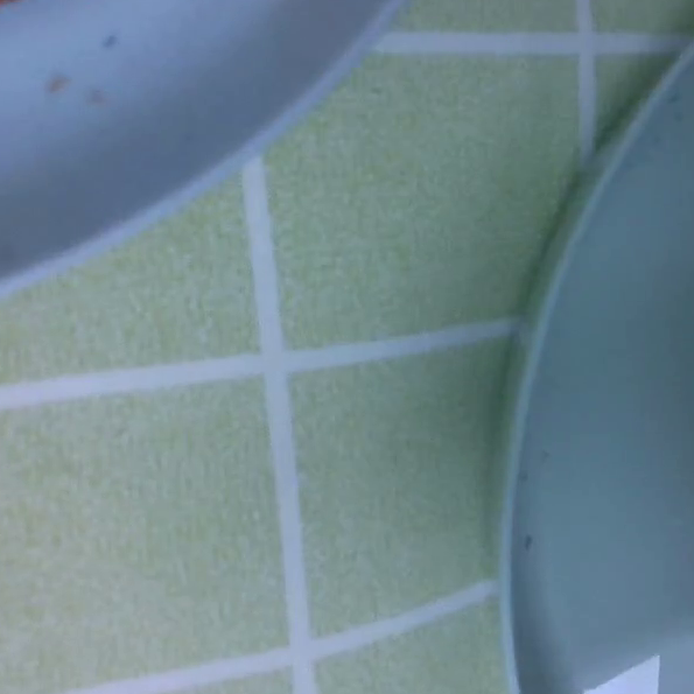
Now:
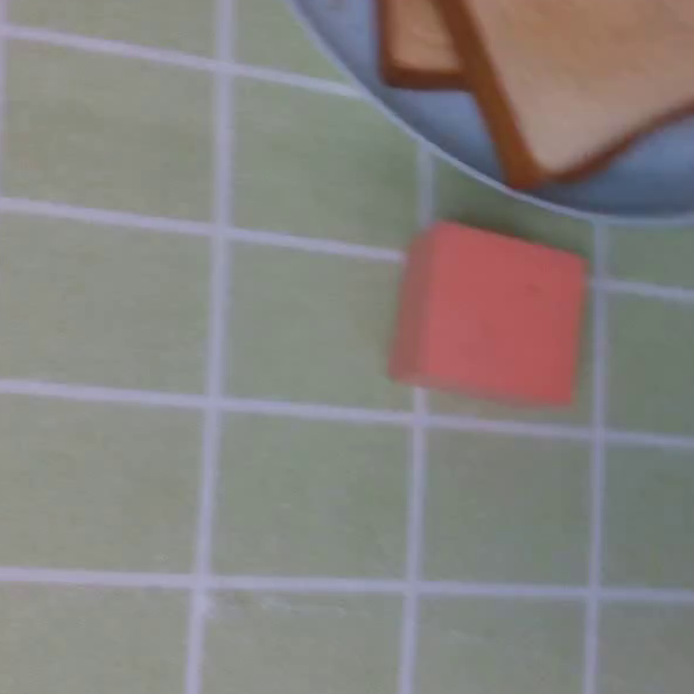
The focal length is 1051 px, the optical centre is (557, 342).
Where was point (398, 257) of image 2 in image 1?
out of view
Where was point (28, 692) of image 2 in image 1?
out of view
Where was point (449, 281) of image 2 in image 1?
out of view
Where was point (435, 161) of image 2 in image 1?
out of view
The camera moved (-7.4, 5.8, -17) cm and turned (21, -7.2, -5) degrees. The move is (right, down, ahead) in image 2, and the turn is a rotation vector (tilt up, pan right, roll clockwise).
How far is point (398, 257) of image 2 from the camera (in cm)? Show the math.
Match in image 1: out of view, so can't triangulate
Depth ≈ 26.4 cm
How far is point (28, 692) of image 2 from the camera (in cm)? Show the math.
Match in image 1: out of view, so can't triangulate
Depth ≈ 22.3 cm
